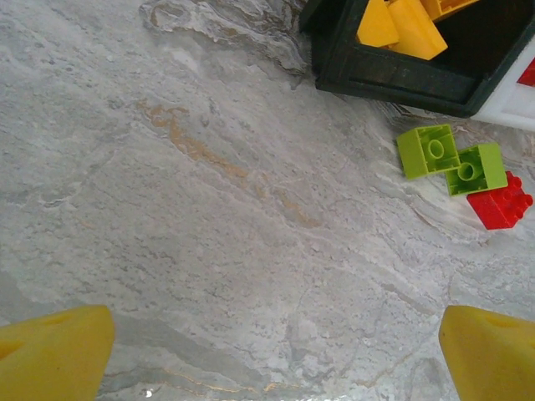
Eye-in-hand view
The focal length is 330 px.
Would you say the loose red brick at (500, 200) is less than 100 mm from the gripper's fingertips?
Nope.
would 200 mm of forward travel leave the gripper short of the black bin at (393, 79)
Nope.
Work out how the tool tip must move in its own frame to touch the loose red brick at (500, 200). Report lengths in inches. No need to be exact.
Right 6 in, down 1 in, forward 6 in.
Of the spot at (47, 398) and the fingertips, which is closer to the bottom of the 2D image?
The spot at (47, 398).
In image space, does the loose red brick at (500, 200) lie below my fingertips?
Nope.
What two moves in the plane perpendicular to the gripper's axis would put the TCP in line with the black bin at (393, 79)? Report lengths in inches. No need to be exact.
Right 3 in, up 2 in.
